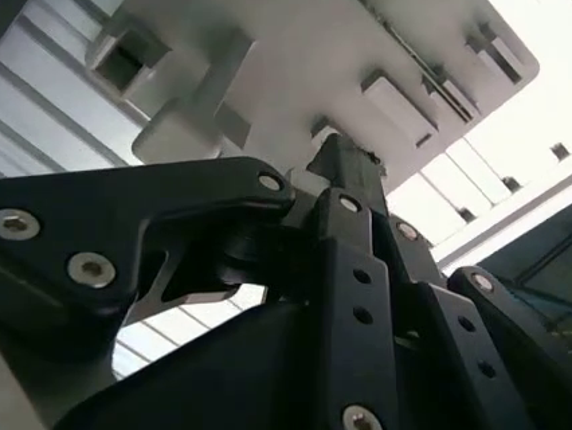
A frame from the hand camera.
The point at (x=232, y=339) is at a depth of 3 in.
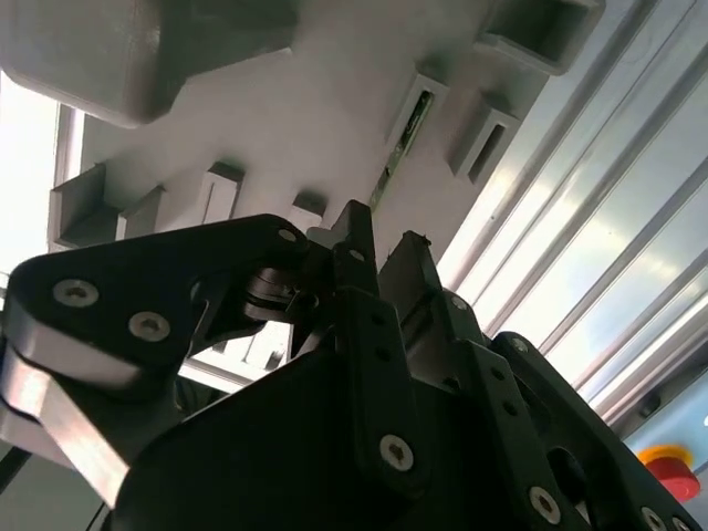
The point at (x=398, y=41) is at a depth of 8 in.
